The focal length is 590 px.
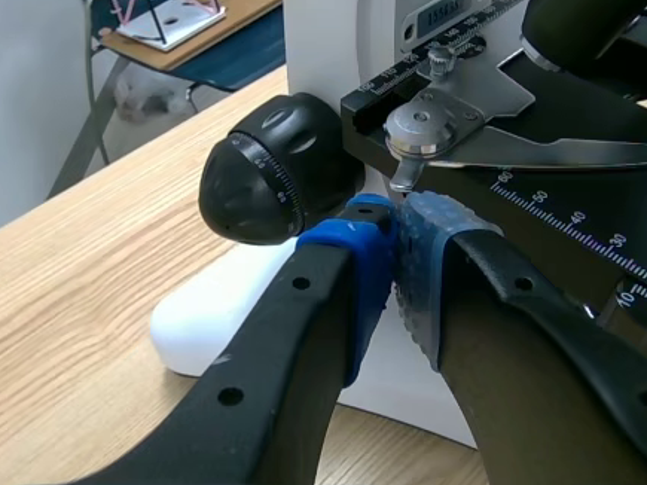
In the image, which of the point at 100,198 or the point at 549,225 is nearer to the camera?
the point at 549,225

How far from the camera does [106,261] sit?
15.13 inches

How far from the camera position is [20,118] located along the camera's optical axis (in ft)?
4.21

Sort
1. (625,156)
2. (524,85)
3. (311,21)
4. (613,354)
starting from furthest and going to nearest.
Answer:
(311,21) → (524,85) → (625,156) → (613,354)

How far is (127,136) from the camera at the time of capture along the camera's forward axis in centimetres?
153.7

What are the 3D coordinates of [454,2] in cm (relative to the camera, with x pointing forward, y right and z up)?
(21.0, 4.8, 8.8)

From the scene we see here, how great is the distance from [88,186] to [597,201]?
382mm

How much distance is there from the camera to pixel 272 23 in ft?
3.72

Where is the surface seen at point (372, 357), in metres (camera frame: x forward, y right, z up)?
(0.258, 0.022, -0.051)

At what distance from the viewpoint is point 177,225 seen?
0.40 meters

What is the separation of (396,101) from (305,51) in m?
0.06

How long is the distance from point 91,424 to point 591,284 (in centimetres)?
27.0

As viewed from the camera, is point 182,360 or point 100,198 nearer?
point 182,360

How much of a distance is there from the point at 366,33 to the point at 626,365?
0.512ft

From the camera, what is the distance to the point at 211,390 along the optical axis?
0.07 m

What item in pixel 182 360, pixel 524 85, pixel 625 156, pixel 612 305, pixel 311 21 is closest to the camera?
pixel 612 305

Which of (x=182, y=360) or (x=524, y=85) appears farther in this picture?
(x=182, y=360)

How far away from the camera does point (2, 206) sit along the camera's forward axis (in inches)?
49.75

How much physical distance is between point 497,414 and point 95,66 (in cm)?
145.3

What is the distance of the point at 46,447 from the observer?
0.30 m

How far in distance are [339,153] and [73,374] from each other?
21.0 centimetres

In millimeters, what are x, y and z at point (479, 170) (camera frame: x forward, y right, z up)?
(148, 40, 19)

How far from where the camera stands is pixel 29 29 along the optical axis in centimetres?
129.2
